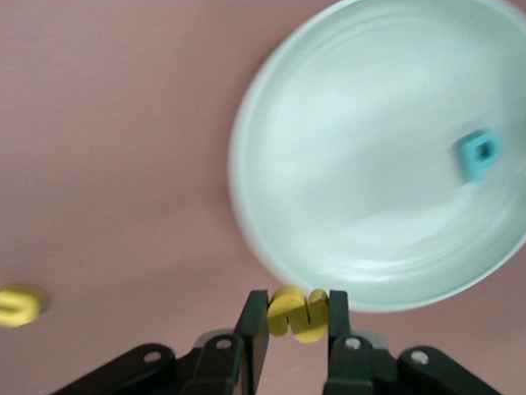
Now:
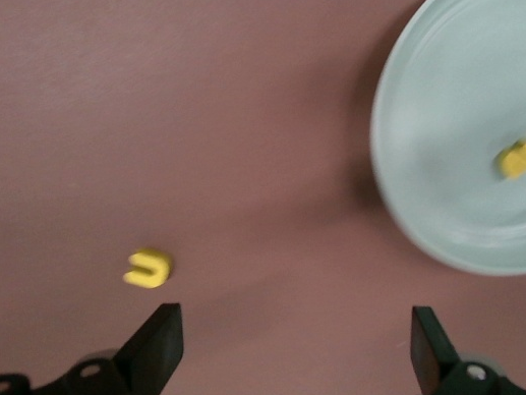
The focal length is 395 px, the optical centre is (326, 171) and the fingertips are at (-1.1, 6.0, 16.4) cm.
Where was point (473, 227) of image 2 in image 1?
[358, 261]
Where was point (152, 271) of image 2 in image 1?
[18, 309]
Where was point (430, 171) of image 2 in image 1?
[305, 204]
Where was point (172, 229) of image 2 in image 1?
[40, 266]
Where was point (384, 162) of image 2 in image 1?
[247, 190]
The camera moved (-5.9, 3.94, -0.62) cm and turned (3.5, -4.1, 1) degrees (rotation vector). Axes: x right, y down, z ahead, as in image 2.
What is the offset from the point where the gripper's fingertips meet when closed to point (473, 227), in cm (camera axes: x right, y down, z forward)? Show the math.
In image 1: (358, 261)
Lens distortion: small
Without the rotation = (358, 261) rotated by (-3.5, 4.1, -1) degrees = (389, 287)
Disparity in x = 389 - 473 = -84 px
Pixels from centre = 389 - 326 = 63 px
Depth = (focal length * move right - pixels from centre * move ahead) / disparity = (395 * (-5.9) - 63 * (-0.62)) / (-84) = (-2330.5 - (-39.06)) / (-84) = -2291.44 / (-84) = 27.3 cm
Right of the camera = (x - centre x) * depth / focal length = (473 - 326) * 27.3 / 395 = 10.2 cm
Down from the camera = (y - centre y) * depth / focal length = (227 - 171) * 27.3 / 395 = 3.9 cm
Offset = (right, down, depth) - fingertips = (10.2, 3.9, 27.3) - (-1.1, 6.0, 16.4) = (11.3, -2.1, 10.9) cm
Between the fingers? no
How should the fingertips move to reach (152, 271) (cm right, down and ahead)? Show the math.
In image 1: (18, 309)
Lens distortion: small
Without the rotation = (18, 309) rotated by (-3.5, 4.1, -1) degrees = (57, 334)
Disparity in x = 57 - 152 = -95 px
Pixels from centre = 57 - 326 = -269 px
Depth = (focal length * move right - pixels from centre * move ahead) / disparity = (395 * (-5.9) - (-269) * (-0.62)) / (-95) = (-2330.5 - 166.78) / (-95) = -2497.28 / (-95) = 26.3 cm
Right of the camera = (x - centre x) * depth / focal length = (152 - 326) * 26.3 / 395 = -11.6 cm
Down from the camera = (y - centre y) * depth / focal length = (271 - 171) * 26.3 / 395 = 6.7 cm
Offset = (right, down, depth) - fingertips = (-11.6, 6.7, 26.3) - (-1.1, 6.0, 16.4) = (-10.5, 0.7, 9.9) cm
Between the fingers? no
